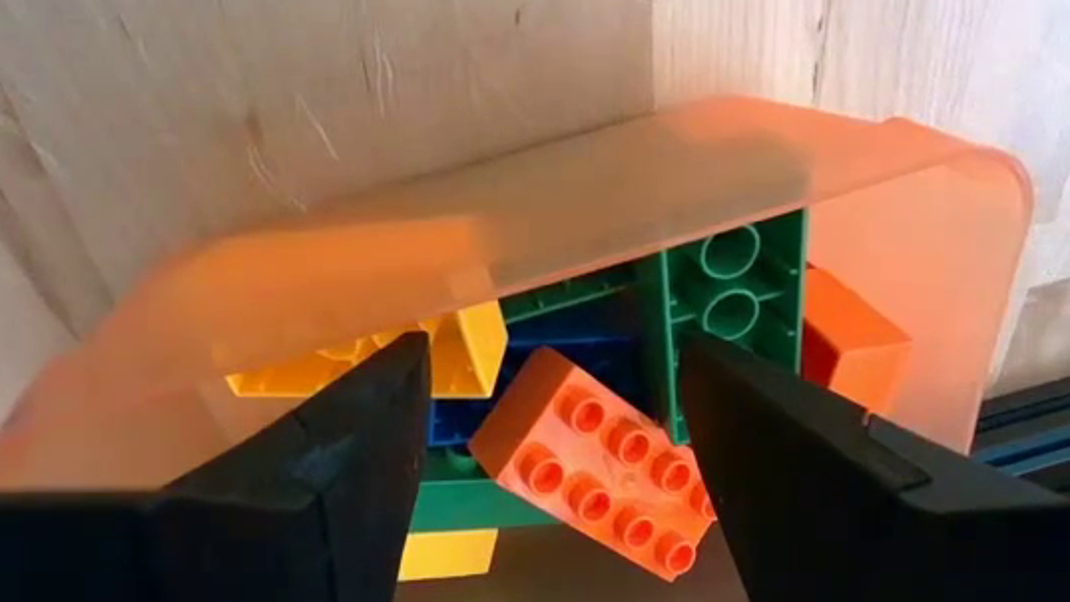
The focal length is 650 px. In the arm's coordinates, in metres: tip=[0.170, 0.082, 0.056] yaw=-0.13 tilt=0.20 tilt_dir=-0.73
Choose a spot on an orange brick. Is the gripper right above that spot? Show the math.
Orange brick: at (598, 457)
Going straight down, the gripper lands at: (496, 217)
Error right in the picture ≈ 0.017 m
Error up in the picture ≈ -0.042 m
Picture right, in the arm's axes = (cos(yaw), sin(yaw)) = (cos(-0.13), sin(-0.13)) = (0.992, -0.130)
Picture up, in the arm's axes = (-sin(yaw), cos(yaw)) = (0.130, 0.992)
Move = error right * picture right + error up * picture up = 0.017 * (0.992, -0.130) + (-0.042) * (0.130, 0.992) = (0.011, -0.044) m
New position = tip + move = (0.170, 0.082) + (0.011, -0.044) = (0.181, 0.038) m
Length of the move = sqrt(0.011^2 + (-0.044)^2) = 0.045 m
Lined up (within 0.02 m)? 0.045 >= 0.02, so no
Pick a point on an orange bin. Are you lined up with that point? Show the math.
Orange bin: at (519, 232)
Going straight down, the gripper lands at: (496, 217)
Error right in the picture ≈ -0.005 m, ignoring height (the point only appears right of the landing spot because of the viewpoint)
Error up in the picture ≈ 0.020 m, ignoring height (the point only appears below the landing spot because of the viewpoint)
Picture right, in the arm's axes = (cos(yaw), sin(yaw)) = (cos(-0.13), sin(-0.13)) = (0.992, -0.130)
Picture up, in the arm's axes = (-sin(yaw), cos(yaw)) = (0.130, 0.992)
Move = error right * picture right + error up * picture up = -0.005 * (0.992, -0.130) + 0.020 * (0.130, 0.992) = (-0.002, 0.020) m
New position = tip + move = (0.170, 0.082) + (-0.002, 0.020) = (0.168, 0.102) m
Length of the move = sqrt((-0.002)^2 + 0.020^2) = 0.02010 m
Lined up (within 0.02 m)? 0.02010 >= 0.02, so no
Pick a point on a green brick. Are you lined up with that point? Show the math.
Green brick: at (722, 311)
Going straight down, the gripper lands at: (496, 217)
Error right in the picture ≈ 0.044 m
Error up in the picture ≈ -0.008 m
Picture right, in the arm's axes = (cos(yaw), sin(yaw)) = (cos(-0.13), sin(-0.13)) = (0.992, -0.130)
Picture up, in the arm's axes = (-sin(yaw), cos(yaw)) = (0.130, 0.992)
Move = error right * picture right + error up * picture up = 0.044 * (0.992, -0.130) + (-0.008) * (0.130, 0.992) = (0.043, -0.014) m
New position = tip + move = (0.170, 0.082) + (0.043, -0.014) = (0.213, 0.068) m
Length of the move = sqrt(0.043^2 + (-0.014)^2) = 0.045 m
Lined up (within 0.02 m)? 0.045 >= 0.02, so no
